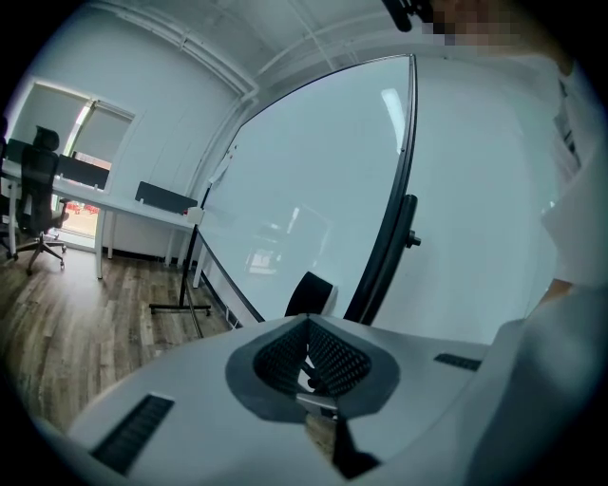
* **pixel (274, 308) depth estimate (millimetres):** 296
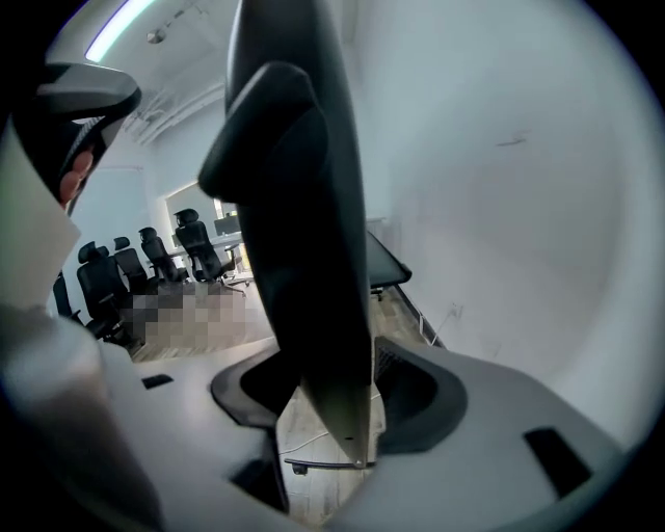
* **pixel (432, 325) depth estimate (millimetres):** 939
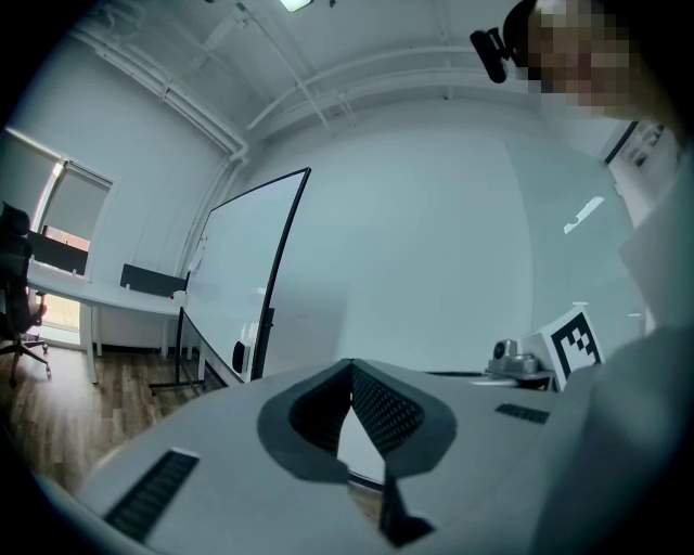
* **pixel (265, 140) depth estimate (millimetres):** 2049
